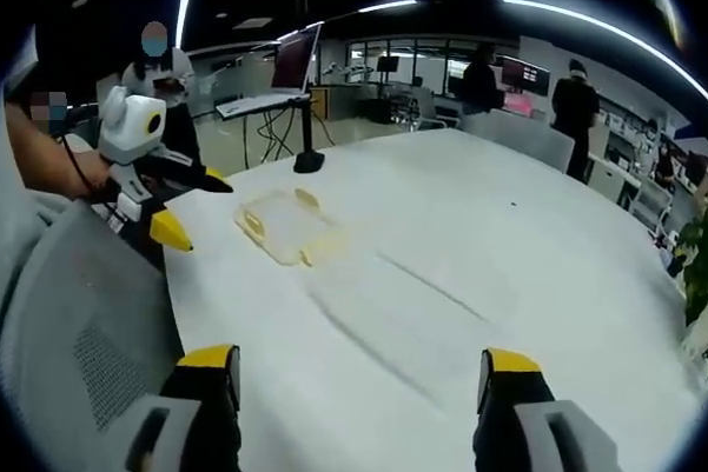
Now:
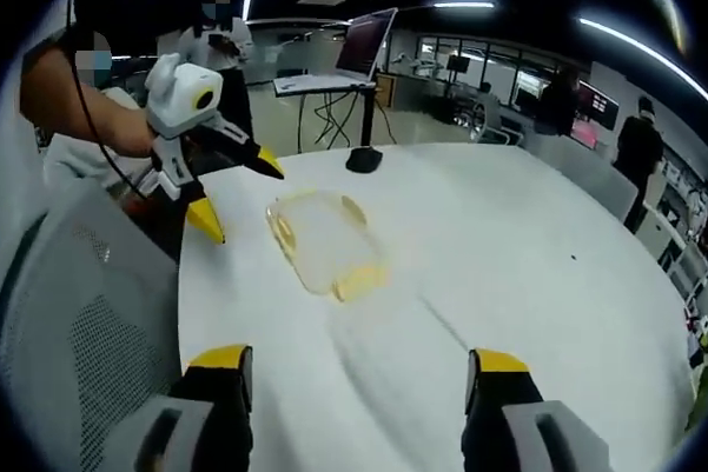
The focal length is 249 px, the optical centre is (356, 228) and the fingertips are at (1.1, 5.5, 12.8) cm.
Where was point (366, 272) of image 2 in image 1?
[327, 242]
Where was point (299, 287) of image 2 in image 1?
[272, 263]
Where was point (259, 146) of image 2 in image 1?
[205, 167]
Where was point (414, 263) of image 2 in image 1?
[367, 229]
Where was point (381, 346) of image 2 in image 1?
[353, 294]
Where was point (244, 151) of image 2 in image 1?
[192, 172]
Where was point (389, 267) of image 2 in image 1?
[348, 237]
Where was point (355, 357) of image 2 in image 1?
[332, 306]
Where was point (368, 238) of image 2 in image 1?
[323, 218]
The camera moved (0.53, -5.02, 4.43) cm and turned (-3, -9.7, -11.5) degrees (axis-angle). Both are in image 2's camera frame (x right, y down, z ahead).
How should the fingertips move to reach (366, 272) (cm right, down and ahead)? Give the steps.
Same point in image 1: (327, 242)
Lens distortion: small
Corrected for the turn = (327, 242) rotated by (3, 9.7, 11.5) degrees = (368, 227)
Disparity in y = 227 - 272 = -45 px
Pixels from centre = 227 - 228 = -1 px
Depth = (focal length * move down - pixels from centre * move ahead) / disparity = (249 * (-5.02) - (-1) * 4.43) / (-45) = (-1249.98 - (-4.43)) / (-45) = -1245.55 / (-45) = 27.7 cm
Right of the camera = (x - centre x) * depth / focal length = (366 - 356) * 27.7 / 249 = 1.1 cm
Down from the camera = (y - centre y) * depth / focal length = (272 - 228) * 27.7 / 249 = 4.9 cm
From the fingertips = (right, down, depth) - fingertips = (1.1, 4.9, 27.7) - (1.1, 5.5, 12.8) = (0.0, -0.6, 14.9) cm
Between the fingers? no
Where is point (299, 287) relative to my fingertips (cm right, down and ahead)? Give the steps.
Same point in image 1: (272, 263)
Lens distortion: small
Corrected for the turn = (272, 263) rotated by (3, 9.7, 11.5) degrees = (313, 236)
Disparity in y = 236 - 287 = -51 px
Pixels from centre = 236 - 228 = 8 px
Depth = (focal length * move down - pixels from centre * move ahead) / disparity = (249 * (-5.02) - 8 * 4.43) / (-51) = (-1249.98 - 35.44) / (-51) = -1285.42 / (-51) = 25.2 cm
Right of the camera ≈ -6.0 cm
Down from the camera ≈ 6.3 cm
From the fingertips = (right, down, depth) - fingertips = (-6.0, 6.3, 25.2) - (1.1, 5.5, 12.8) = (-7.1, 0.8, 12.4) cm
Between the fingers? no
